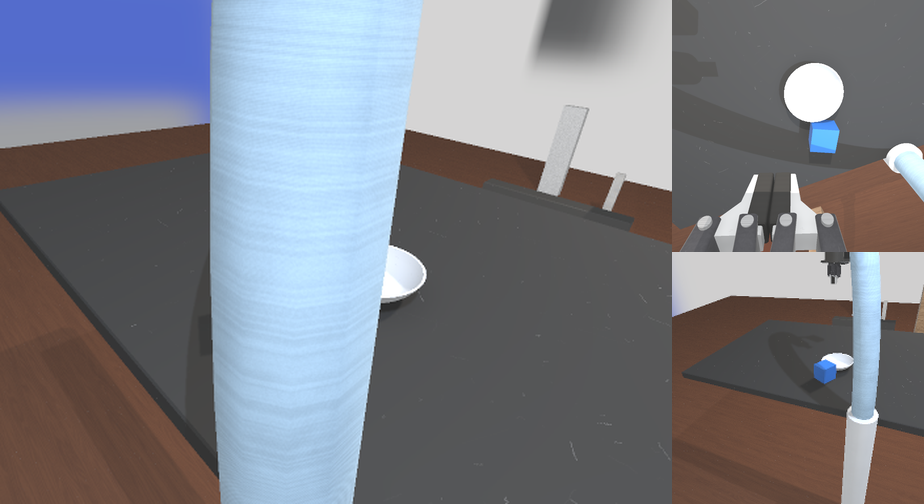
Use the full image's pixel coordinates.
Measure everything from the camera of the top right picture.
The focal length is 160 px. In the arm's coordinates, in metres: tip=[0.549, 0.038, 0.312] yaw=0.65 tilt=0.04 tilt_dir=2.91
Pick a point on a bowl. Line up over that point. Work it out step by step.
Bowl: at (814, 92)
Where the gripper would land: (792, 83)
Gap right in the picture ~ 0.050 m
Gap up in the picture ~ -0.023 m
Picture right, in the arm's axes = (cos(yaw), sin(yaw)) = (cos(0.65), sin(0.65)) = (0.796, 0.605)
Picture up, in the arm's axes = (-sin(yaw), cos(yaw)) = (-0.605, 0.796)
Move = gap right * picture right + gap up * picture up = 0.050 * (0.796, 0.605) + (-0.023) * (-0.605, 0.796) = (0.054, 0.012) m
Target = tip + move = (0.549, 0.038) + (0.054, 0.012) = (0.603, 0.050) m
Length of the move = sqrt(0.054**2 + 0.012**2) = 0.055 m
Lined up to begin with (within 0.02 m)? 0.055 >= 0.02, so no
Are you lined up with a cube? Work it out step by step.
Cube: at (823, 136)
Where the gripper would land: (792, 83)
Gap right in the picture ~ 0.070 m
Gap up in the picture ~ -0.111 m
Picture right, in the arm's axes = (cos(yaw), sin(yaw)) = (cos(0.65), sin(0.65)) = (0.796, 0.605)
Picture up, in the arm's axes = (-sin(yaw), cos(yaw)) = (-0.605, 0.796)
Move = gap right * picture right + gap up * picture up = 0.070 * (0.796, 0.605) + (-0.111) * (-0.605, 0.796) = (0.123, -0.046) m
Target = tip + move = (0.549, 0.038) + (0.123, -0.046) = (0.672, -0.008) m
Length of the move = sqrt(0.123**2 + (-0.046)**2) = 0.131 m
Lined up (within 0.02 m)? 0.131 >= 0.02, so no
